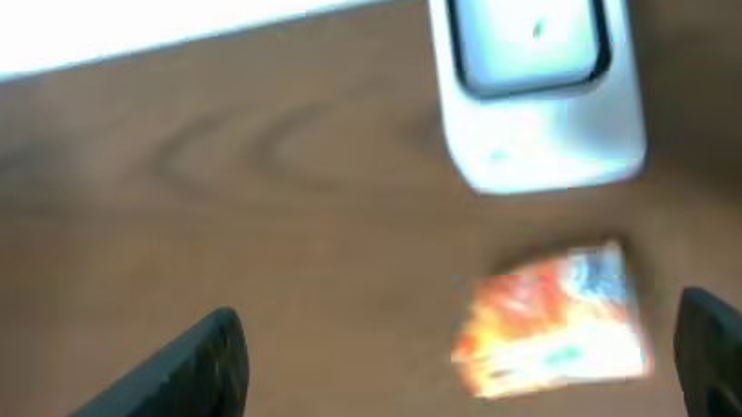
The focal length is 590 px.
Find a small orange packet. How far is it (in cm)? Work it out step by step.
Pixel: (555, 323)
Edges: (453, 343), (637, 306)
Apparent span = sqrt((637 - 453)^2 + (343 - 306)^2) = 188 px
Real span: about 9.3 cm
Distance = focal length * real span / apparent span = 590 * 9.3 / 188 = 29.2 cm
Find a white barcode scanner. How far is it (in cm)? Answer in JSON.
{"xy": [541, 40], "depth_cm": 27.2}
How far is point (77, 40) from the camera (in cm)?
46.1
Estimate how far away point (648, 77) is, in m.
0.318
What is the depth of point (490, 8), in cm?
28.2
